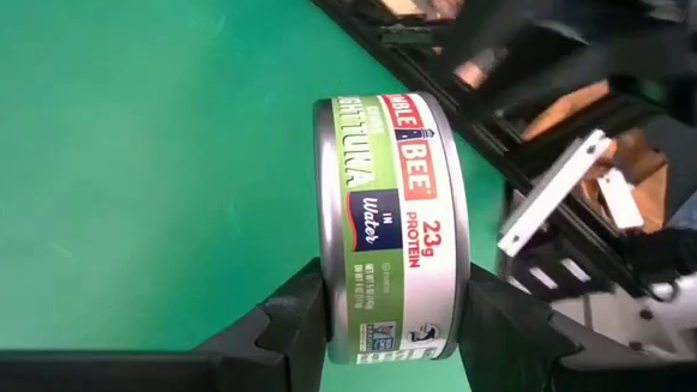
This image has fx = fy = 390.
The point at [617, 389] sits four centimetres from the camera.
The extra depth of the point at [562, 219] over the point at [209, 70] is twenty centimetres.
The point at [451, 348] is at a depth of nine centimetres.
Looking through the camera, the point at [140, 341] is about eighteen centimetres away.
